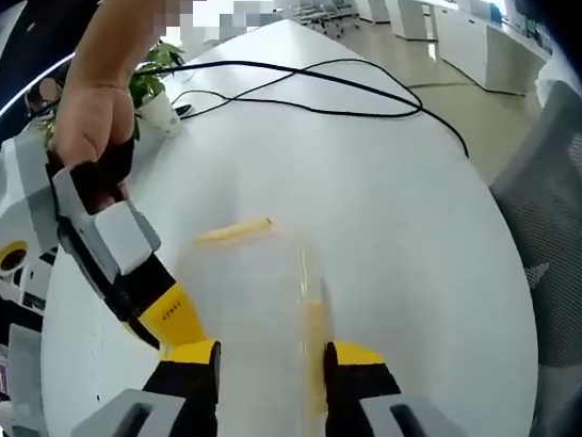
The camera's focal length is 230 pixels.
Q1. How do the point at <400, 235> and the point at <259, 162> compare, which is closer to the camera?
A1. the point at <400, 235>

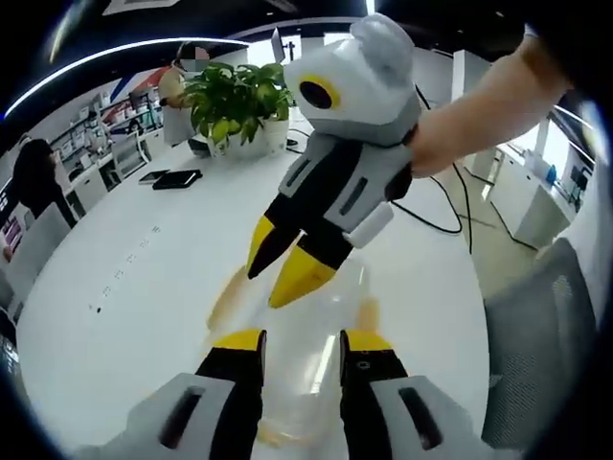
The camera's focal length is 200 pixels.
Q2. How do the potted plant located at <236, 101> and the point at <241, 346> compare, which is closer to the camera?
A2. the point at <241, 346>

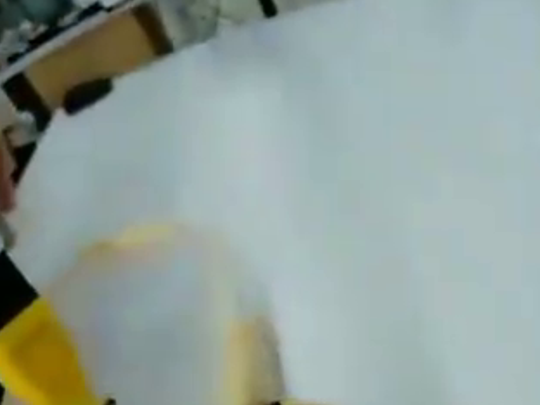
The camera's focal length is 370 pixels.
Q3. How do the table located at <449, 167> and the container located at <163, 374> compare, which is closer to the camera?
A3. the container

